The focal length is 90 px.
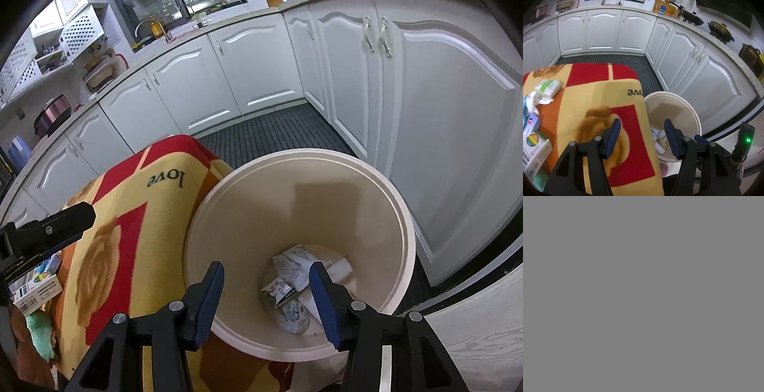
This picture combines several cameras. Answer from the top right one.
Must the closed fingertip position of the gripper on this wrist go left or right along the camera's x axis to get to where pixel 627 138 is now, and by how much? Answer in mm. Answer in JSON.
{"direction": "left", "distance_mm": 28}

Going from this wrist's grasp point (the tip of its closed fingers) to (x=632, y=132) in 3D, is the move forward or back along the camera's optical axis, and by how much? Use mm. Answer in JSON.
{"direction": "forward", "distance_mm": 41}

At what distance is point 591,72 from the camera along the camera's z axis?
23.4 centimetres

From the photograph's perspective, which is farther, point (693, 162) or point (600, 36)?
point (600, 36)

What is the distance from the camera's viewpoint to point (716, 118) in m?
0.415

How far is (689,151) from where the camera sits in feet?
0.197

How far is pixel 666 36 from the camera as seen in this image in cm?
79.9

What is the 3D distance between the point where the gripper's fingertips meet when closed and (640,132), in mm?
56

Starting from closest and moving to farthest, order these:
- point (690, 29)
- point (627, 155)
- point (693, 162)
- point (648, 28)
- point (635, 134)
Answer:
point (693, 162)
point (627, 155)
point (635, 134)
point (690, 29)
point (648, 28)

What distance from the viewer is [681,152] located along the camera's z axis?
0.064m

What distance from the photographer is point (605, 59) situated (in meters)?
1.135

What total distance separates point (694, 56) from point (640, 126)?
63.1cm

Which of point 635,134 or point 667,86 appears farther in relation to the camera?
point 667,86

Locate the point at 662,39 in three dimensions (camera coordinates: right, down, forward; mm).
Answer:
(232, -670, 881)

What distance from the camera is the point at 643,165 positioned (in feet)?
0.447

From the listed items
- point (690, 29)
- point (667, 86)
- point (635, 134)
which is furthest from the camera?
point (667, 86)

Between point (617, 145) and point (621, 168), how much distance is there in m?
0.044

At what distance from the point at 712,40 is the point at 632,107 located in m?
0.587

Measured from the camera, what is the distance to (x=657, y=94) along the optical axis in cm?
34.9

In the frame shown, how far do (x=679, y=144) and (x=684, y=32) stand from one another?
831 mm

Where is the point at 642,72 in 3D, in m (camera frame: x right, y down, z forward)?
(0.005, -0.337, 1.152)

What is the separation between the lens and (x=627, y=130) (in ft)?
0.562

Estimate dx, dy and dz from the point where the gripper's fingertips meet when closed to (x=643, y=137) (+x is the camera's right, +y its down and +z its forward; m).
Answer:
(0.002, 0.042, 0.041)

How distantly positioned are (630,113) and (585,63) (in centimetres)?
22.7

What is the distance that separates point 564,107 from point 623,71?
7.73 inches

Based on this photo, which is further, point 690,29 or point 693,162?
point 690,29

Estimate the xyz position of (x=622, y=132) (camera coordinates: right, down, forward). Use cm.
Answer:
(-3.7, 6.5, 16.6)
